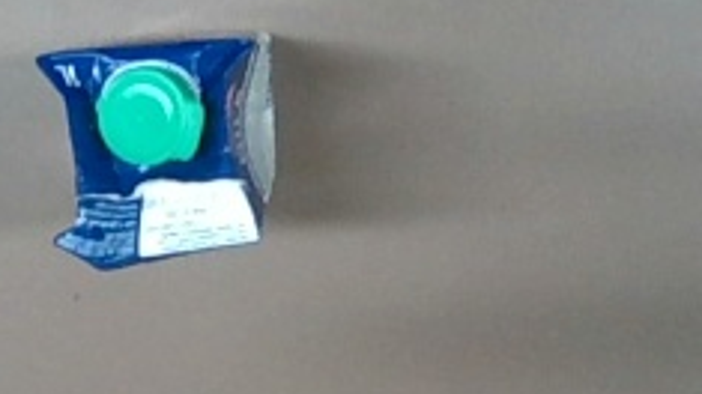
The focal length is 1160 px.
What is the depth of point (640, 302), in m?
0.583
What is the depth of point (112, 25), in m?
0.553
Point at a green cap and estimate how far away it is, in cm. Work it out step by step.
Position in the image: (147, 105)
Edges: (97, 121), (200, 104)
Size in the image = sqrt((200 - 97)^2 + (121 - 104)^2) = 104 px
Real size: about 3.3 cm
Distance from the camera = focal length * real size / size in the image = 1160 * 3.3 / 104 = 36.8 cm
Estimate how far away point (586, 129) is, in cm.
56.4
